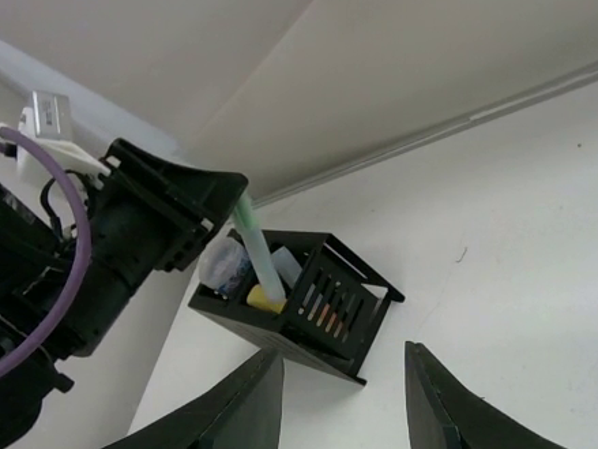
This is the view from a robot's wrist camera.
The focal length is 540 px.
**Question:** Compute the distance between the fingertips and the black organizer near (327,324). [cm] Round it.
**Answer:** About 39 cm.

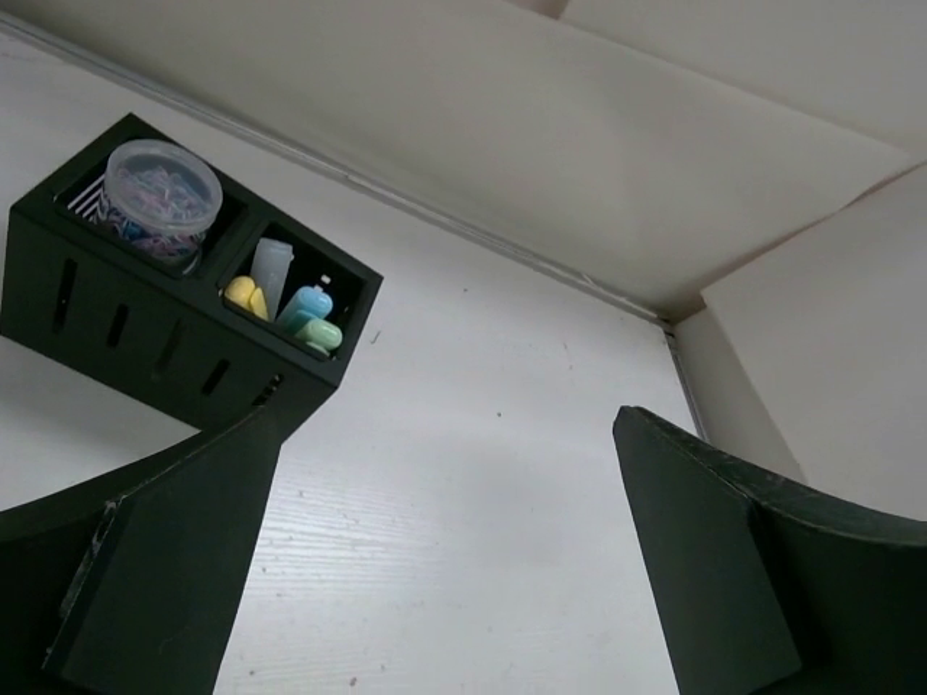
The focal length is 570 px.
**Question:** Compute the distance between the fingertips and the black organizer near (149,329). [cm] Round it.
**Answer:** About 26 cm.

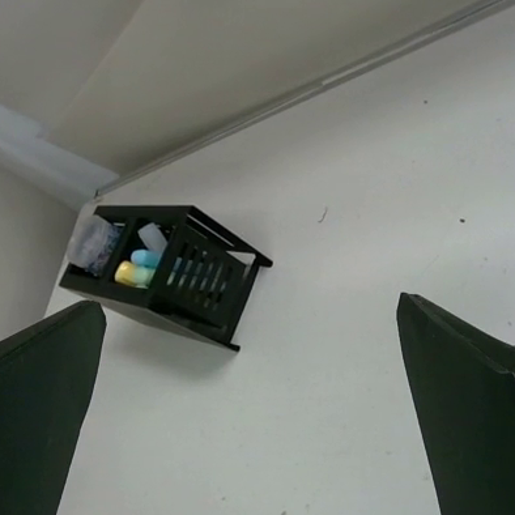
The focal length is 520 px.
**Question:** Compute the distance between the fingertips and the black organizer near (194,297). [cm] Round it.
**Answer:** About 37 cm.

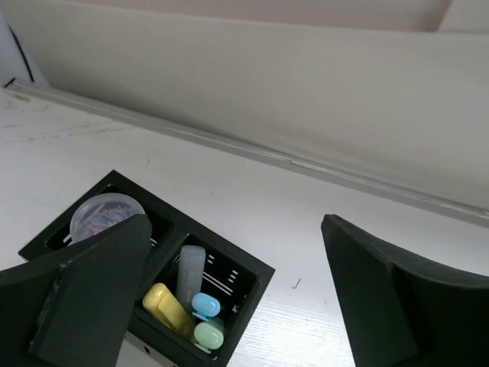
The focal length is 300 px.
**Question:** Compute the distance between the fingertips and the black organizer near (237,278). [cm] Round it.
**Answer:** About 15 cm.

